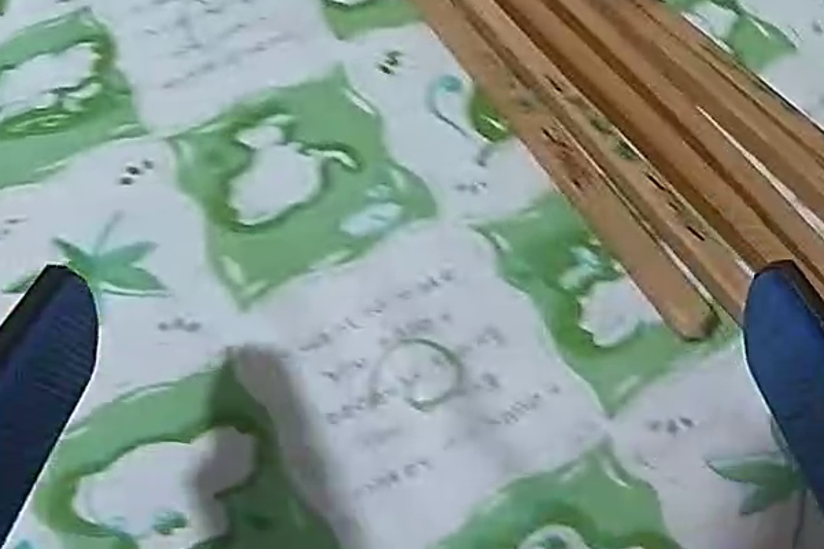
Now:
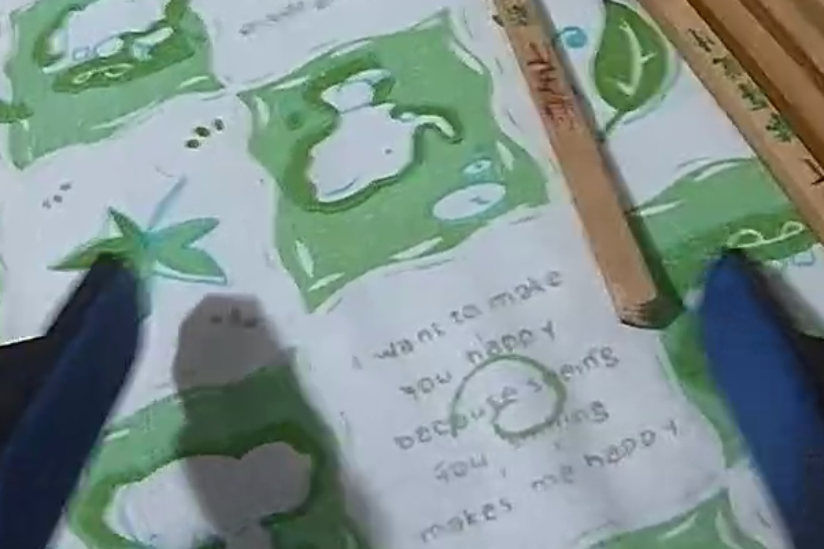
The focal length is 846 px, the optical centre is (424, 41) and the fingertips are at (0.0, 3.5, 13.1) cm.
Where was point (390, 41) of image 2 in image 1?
[293, 91]
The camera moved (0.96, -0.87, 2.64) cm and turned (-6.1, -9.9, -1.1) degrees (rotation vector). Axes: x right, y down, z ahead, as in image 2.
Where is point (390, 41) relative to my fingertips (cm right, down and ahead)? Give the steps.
In image 1: (293, 91)
Lens distortion: small
Corrected for the turn = (293, 91) rotated by (6.1, 9.9, 1.1) degrees = (440, -1)
Parallax in x = 440 - 390 = 50 px
Pixels from centre = 440 - 424 = 16 px
Depth = (focal length × move right - pixels from centre × move ahead) / parallax = (846 × 0.96 - 16 × 2.64) / 50 = (812.16 - 42.24) / 50 = 769.92 / 50 = 15.4 cm
Right of the camera = (x - centre x) × depth / focal length = (390 - 424) × 15.4 / 846 = -0.6 cm
Down from the camera = (y - centre y) × depth / focal length = (41 - 41) × 15.4 / 846 = 0.0 cm
From the fingertips = (right, down, depth) - fingertips = (-0.6, 0.0, 15.4) - (0.0, 3.5, 13.1) = (-0.6, -3.5, 2.3) cm
Between the fingers? no
